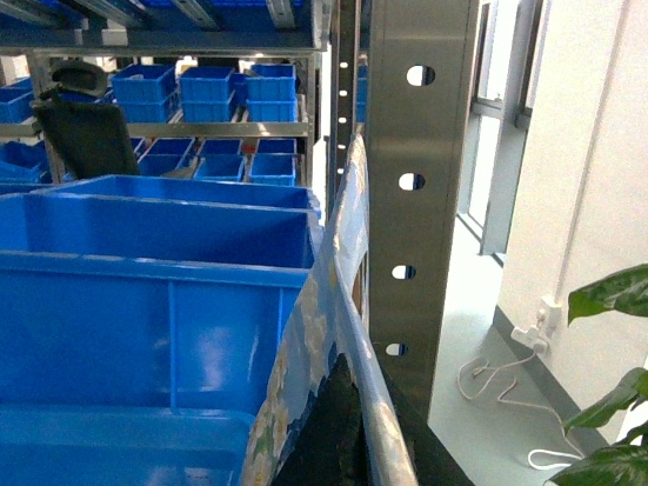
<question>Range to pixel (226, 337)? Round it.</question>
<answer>0.44 m</answer>
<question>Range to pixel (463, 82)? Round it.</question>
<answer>0.22 m</answer>
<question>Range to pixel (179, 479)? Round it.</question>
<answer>0.40 m</answer>
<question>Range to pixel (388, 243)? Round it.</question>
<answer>0.25 m</answer>
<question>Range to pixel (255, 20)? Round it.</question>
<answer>0.93 m</answer>
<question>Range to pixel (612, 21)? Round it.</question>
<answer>1.41 m</answer>
